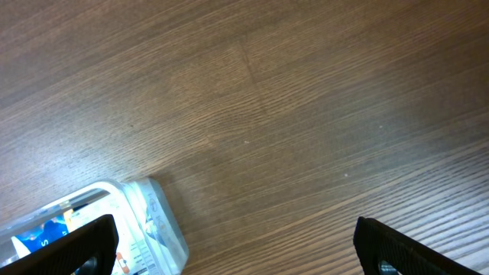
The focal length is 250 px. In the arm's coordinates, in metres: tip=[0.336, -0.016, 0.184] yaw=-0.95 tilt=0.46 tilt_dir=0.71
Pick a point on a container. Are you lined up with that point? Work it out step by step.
Container: pixel (151, 254)
Spot straight below the gripper: (250, 171)
Error right in the picture ≈ -0.098 m
Error up in the picture ≈ -0.081 m
Picture right, in the arm's axes = (cos(yaw), sin(yaw)) = (cos(-0.95), sin(-0.95)) = (0.582, -0.813)
Picture up, in the arm's axes = (-sin(yaw), cos(yaw)) = (0.813, 0.582)
Move = error right · picture right + error up · picture up = -0.098 · (0.582, -0.813) + (-0.081) · (0.813, 0.582) = (-0.123, 0.033) m
Goal = tip + move = (0.336, -0.016) + (-0.123, 0.033) = (0.213, 0.017) m
Distance to move = √((-0.123)² + 0.033²) = 0.127 m
Lined up (within 0.02 m)? 0.127 ≥ 0.02, so no
